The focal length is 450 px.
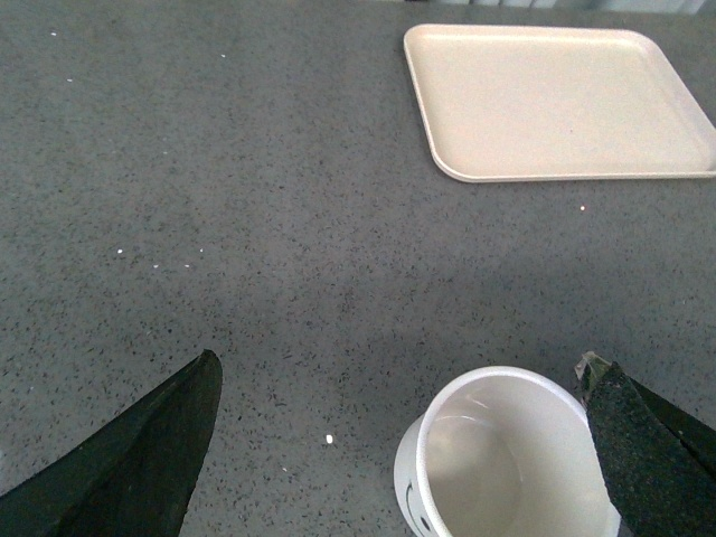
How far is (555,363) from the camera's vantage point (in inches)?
12.27

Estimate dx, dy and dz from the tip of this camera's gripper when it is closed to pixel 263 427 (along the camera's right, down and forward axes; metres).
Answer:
(-0.065, 0.071, 0.166)

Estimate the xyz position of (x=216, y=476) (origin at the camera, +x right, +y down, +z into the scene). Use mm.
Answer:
(-80, 115, 254)

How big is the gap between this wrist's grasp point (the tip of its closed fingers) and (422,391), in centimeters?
20.0

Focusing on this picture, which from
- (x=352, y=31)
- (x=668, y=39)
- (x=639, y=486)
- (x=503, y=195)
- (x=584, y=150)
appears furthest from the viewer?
(x=668, y=39)

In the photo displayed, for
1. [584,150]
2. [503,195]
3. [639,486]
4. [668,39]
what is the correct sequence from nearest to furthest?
1. [639,486]
2. [503,195]
3. [584,150]
4. [668,39]

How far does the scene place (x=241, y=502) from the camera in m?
0.249

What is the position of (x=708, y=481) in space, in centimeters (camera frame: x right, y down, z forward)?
(5.4, 3.2, 6.8)

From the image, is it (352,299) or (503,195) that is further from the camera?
(503,195)

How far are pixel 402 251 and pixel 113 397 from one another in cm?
21.6

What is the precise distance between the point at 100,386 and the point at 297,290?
0.135 metres

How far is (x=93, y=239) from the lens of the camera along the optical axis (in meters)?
0.317

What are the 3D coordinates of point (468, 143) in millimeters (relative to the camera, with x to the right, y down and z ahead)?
(102, -120, 406)

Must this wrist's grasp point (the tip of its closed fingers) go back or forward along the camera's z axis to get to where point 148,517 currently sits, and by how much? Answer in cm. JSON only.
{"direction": "back", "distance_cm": 2.8}

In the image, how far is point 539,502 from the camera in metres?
0.245

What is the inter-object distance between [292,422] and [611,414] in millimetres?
213

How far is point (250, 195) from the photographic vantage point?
35.0 centimetres

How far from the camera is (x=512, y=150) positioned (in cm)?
40.9

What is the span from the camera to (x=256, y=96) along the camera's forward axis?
0.409 m

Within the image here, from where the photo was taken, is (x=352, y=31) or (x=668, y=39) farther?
(x=668, y=39)

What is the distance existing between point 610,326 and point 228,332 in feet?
0.904

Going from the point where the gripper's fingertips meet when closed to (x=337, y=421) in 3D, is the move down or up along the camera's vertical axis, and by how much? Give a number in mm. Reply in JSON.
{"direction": "down", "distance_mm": 69}

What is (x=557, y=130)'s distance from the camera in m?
0.429

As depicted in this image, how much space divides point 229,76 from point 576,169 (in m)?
0.333

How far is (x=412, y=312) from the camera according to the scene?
1.035ft

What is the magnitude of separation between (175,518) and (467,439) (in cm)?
22.7

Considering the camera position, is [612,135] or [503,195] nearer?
[503,195]
